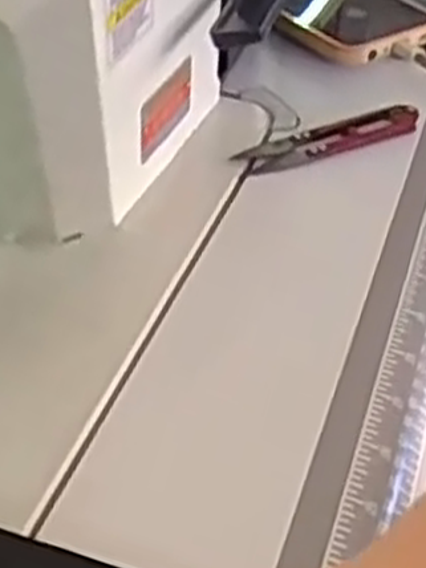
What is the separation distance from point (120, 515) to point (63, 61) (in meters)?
0.20

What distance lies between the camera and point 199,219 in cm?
47.4

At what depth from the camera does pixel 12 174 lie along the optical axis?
0.42 meters

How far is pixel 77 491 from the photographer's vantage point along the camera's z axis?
454 mm

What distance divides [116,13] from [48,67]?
33mm

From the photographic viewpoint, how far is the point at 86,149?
42.3 centimetres

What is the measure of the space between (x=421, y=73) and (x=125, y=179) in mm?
202

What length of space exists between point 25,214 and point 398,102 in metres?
0.21

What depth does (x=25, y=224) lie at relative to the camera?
433mm

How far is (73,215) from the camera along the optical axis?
43.6 centimetres

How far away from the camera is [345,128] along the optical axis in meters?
0.51

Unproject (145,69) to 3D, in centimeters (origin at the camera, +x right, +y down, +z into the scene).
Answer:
(-2.8, -9.1, 44.0)

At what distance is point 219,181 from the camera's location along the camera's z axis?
0.48 m

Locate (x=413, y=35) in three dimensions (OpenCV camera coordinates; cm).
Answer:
(11.3, -14.1, 57.3)

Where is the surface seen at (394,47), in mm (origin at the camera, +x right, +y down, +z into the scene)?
(102, -133, 567)

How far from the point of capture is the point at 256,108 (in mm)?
530
